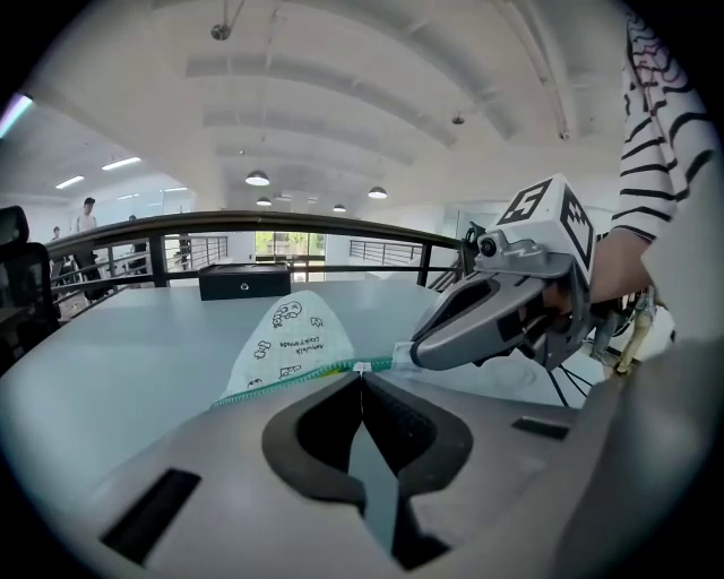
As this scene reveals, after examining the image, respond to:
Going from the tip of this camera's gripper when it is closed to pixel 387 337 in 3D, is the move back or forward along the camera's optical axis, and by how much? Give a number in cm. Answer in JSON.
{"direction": "forward", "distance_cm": 20.7}

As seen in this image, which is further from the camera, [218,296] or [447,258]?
[447,258]

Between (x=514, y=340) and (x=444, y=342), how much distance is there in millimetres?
51

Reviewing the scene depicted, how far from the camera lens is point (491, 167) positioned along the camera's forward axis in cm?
296.8

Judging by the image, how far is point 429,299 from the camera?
577 millimetres

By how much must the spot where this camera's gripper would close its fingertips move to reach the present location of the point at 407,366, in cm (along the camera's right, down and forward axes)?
(2.8, 0.6, 1.3)

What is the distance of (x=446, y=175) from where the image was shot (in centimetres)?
397.1

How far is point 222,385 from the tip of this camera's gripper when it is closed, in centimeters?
19.5

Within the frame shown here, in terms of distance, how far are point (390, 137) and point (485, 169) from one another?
8.217ft

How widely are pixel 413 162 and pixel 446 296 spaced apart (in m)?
6.102

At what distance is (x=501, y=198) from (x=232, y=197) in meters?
7.904

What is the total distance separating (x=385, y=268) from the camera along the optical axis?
0.975 meters

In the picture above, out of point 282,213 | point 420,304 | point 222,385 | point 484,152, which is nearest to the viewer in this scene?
point 222,385

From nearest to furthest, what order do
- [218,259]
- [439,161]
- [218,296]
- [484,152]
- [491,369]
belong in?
[491,369] → [218,296] → [484,152] → [439,161] → [218,259]

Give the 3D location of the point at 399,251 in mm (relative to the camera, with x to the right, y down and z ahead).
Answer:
(1265, -1230, 5398)

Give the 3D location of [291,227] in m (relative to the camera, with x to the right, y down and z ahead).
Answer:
(-0.287, -0.255, 0.658)

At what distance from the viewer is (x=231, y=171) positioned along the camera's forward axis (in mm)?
3824

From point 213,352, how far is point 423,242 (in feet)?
3.655

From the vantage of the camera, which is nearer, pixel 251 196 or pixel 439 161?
pixel 439 161

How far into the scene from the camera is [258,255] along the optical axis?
583.6 centimetres

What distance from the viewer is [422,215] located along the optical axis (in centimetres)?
492.9

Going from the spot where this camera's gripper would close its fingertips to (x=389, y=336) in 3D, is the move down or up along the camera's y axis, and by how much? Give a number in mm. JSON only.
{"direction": "down", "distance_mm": 37}

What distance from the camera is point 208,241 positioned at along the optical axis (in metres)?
4.226

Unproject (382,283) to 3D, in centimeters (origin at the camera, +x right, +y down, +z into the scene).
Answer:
(9.6, -2.7, 73.9)

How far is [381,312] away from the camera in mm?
428

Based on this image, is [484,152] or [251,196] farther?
[251,196]

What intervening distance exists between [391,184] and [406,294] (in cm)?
601.5
